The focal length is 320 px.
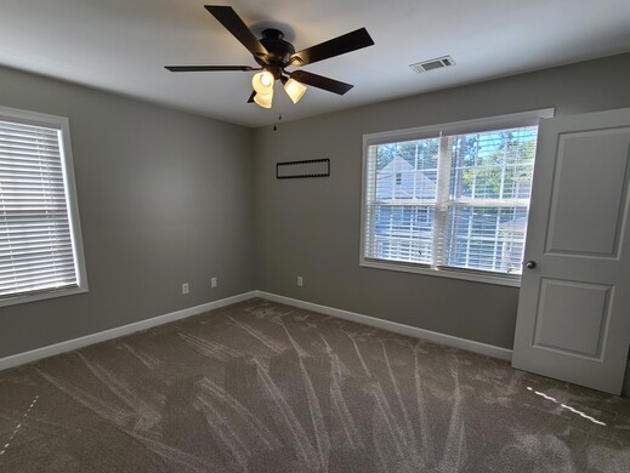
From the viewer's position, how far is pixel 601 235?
91.0 inches

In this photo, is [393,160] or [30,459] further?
[393,160]

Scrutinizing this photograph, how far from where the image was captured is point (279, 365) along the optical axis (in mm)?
2720

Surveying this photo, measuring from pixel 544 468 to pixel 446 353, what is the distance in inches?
52.4

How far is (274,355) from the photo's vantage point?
2898mm

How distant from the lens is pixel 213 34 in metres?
2.09

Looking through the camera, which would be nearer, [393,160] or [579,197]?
[579,197]

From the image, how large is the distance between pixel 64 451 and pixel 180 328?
183 centimetres

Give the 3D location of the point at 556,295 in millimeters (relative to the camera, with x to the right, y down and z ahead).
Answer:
(1925, 477, 2492)

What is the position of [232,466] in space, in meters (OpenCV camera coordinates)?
(-0.45, 1.25, 1.65)

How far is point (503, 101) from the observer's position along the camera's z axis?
109 inches

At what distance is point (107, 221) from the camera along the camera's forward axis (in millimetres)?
3226

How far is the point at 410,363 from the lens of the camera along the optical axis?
9.08 feet

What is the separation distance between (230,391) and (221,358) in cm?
55

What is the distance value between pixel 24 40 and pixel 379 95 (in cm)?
275

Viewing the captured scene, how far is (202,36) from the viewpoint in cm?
212

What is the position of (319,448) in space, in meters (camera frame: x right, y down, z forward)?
(0.03, 1.24, 1.78)

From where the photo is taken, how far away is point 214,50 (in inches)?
90.5

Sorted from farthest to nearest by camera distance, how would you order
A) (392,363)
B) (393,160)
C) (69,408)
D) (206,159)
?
(206,159), (393,160), (392,363), (69,408)

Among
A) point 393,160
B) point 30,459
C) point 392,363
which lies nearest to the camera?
point 30,459

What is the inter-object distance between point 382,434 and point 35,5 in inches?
123

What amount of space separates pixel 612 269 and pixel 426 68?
6.71 feet

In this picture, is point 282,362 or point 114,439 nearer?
point 114,439
